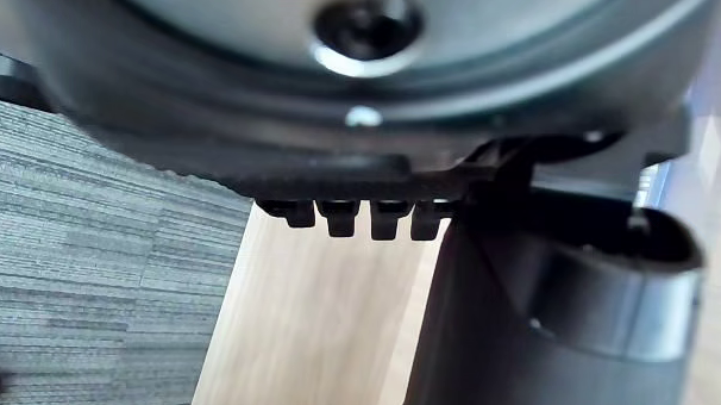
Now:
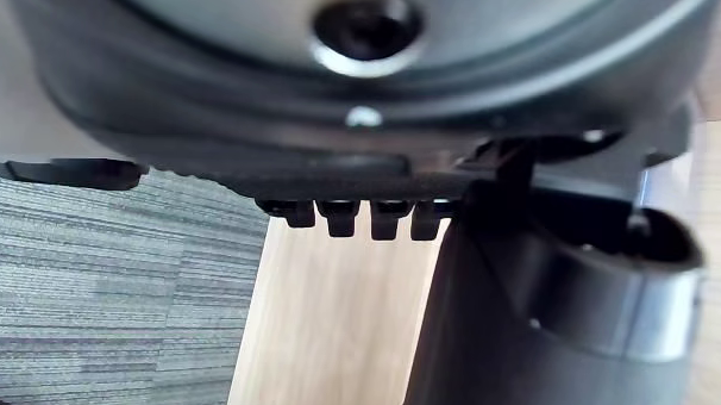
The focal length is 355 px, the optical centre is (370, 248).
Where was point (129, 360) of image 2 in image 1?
[98, 318]
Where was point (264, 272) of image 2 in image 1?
[249, 237]
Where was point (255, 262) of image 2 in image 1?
[240, 229]
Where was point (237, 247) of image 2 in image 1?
[221, 211]
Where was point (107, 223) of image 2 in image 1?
[80, 171]
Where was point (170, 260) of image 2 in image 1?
[148, 218]
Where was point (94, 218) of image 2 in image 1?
[66, 165]
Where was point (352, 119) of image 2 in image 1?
moved
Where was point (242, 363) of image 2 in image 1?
[219, 331]
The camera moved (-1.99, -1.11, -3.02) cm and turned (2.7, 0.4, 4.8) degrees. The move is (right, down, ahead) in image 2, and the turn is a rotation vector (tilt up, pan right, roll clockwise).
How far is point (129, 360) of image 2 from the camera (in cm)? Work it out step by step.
In image 1: (98, 318)
Lens distortion: small
Corrected for the turn = (98, 318) rotated by (-2.7, -0.4, -4.8) degrees = (98, 359)
Disparity in x = 98 − 129 = -31 px
Pixels from centre = 98 − 370 = -272 px
Depth = (focal length × move right − pixels from centre × move ahead) ÷ disparity = (355 × (-1.99) − (-272) × (-3.02)) ÷ (-31) = (-706.45 − 821.44) ÷ (-31) = -1527.89 ÷ (-31) = 49.3 cm
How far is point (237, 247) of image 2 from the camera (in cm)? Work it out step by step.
In image 1: (221, 211)
Lens distortion: small
Corrected for the turn = (221, 211) rotated by (-2.7, -0.4, -4.8) degrees = (217, 240)
Disparity in x = 217 − 237 = -20 px
Pixels from centre = 217 − 370 = -153 px
Depth = (focal length × move right − pixels from centre × move ahead) ÷ disparity = (355 × (-1.99) − (-153) × (-3.02)) ÷ (-20) = (-706.45 − 462.06) ÷ (-20) = -1168.51 ÷ (-20) = 58.4 cm
